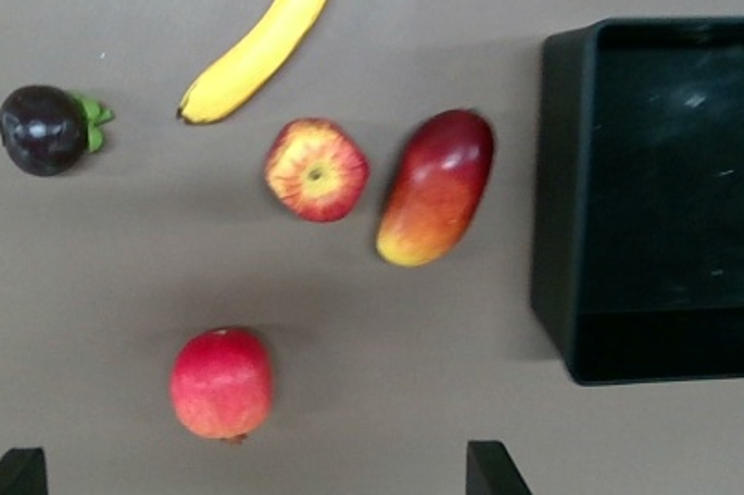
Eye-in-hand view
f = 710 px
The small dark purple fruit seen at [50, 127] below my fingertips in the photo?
no
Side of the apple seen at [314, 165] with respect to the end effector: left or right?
right
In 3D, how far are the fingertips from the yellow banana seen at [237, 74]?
0.350m
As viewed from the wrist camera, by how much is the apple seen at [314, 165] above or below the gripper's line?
up by 0.052m
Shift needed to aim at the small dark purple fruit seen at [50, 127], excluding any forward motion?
left by 0.160m; up by 0.077m
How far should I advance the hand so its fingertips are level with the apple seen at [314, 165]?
0.314m
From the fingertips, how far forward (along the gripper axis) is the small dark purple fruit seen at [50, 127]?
0.313m
